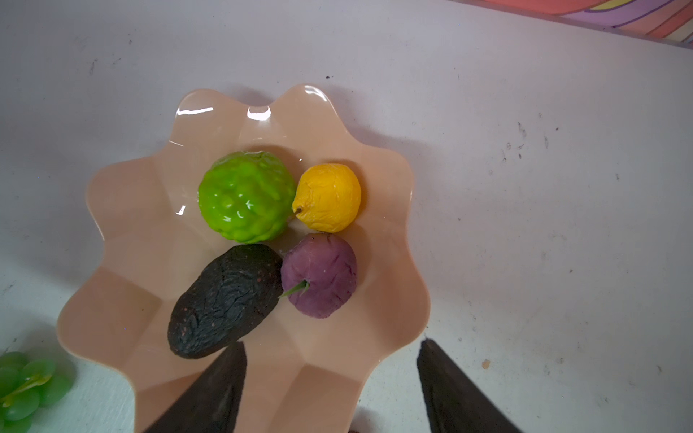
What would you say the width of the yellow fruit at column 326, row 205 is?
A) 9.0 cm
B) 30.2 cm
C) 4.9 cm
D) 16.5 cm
C)
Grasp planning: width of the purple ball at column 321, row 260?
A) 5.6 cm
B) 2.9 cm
A)
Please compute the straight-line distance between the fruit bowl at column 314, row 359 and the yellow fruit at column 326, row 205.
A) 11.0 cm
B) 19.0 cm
A)
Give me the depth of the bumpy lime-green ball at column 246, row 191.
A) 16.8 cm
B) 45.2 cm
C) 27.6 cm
A)
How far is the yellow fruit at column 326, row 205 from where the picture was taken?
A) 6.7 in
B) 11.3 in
A)
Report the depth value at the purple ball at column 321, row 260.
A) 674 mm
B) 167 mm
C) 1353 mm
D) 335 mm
B)
